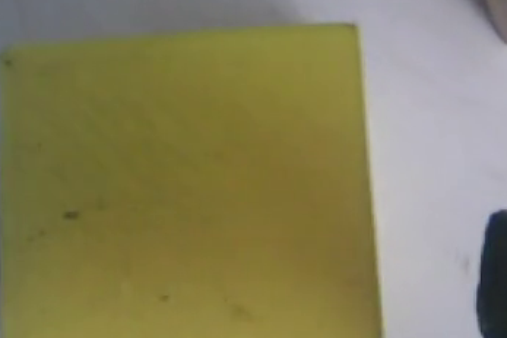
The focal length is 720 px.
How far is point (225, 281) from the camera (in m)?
0.11
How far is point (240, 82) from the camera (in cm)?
11.3
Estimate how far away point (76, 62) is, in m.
0.12
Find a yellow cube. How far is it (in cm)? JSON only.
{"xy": [189, 283], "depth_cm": 11.0}
